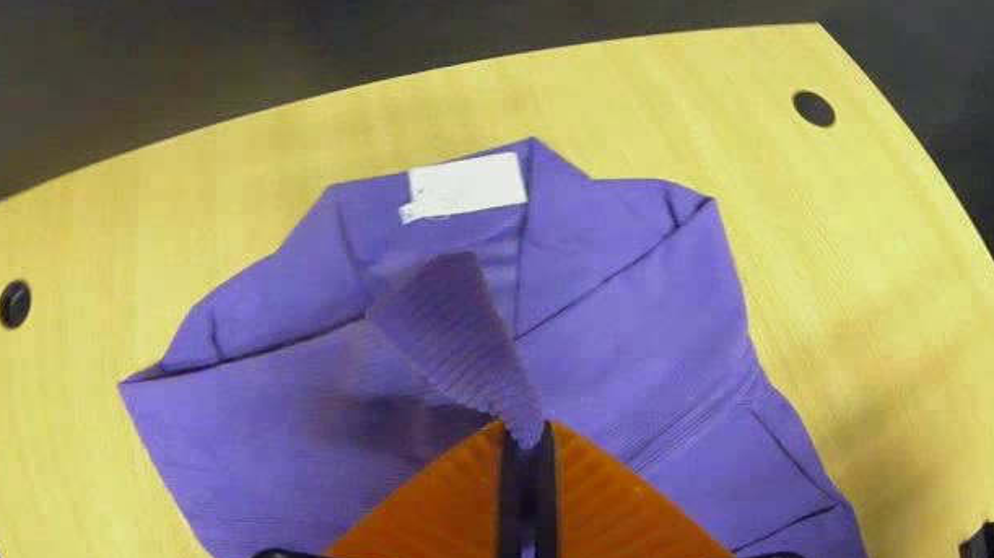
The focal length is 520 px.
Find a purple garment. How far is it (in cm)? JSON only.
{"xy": [308, 399], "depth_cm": 31.9}
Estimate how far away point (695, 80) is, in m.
0.50
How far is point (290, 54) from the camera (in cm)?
37.2
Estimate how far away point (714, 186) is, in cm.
44.5
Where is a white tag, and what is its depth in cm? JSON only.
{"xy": [474, 184], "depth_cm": 40.3}
